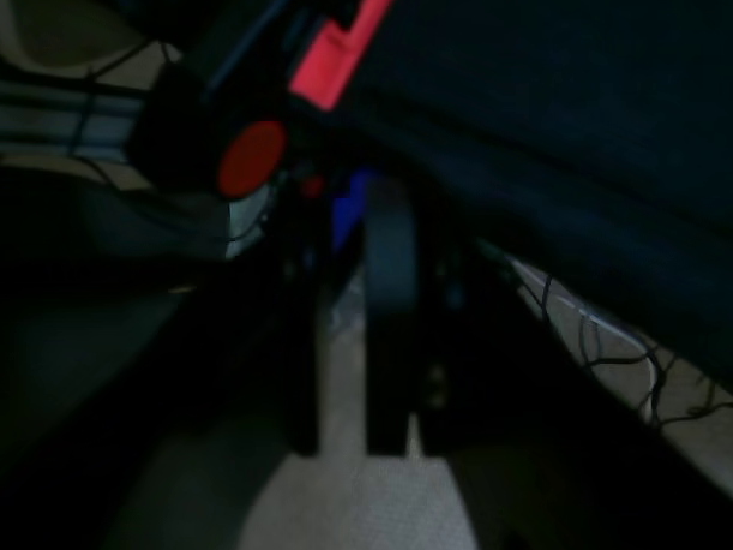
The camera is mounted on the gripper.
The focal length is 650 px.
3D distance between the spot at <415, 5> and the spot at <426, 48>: 11 mm.
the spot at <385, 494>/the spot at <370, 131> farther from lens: The spot at <385, 494>.
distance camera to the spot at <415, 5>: 163 mm.
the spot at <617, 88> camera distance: 146 mm.
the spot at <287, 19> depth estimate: 151 mm.
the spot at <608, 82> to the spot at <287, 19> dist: 75 mm.
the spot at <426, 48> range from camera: 164 mm.
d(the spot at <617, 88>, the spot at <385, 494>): 983 mm.
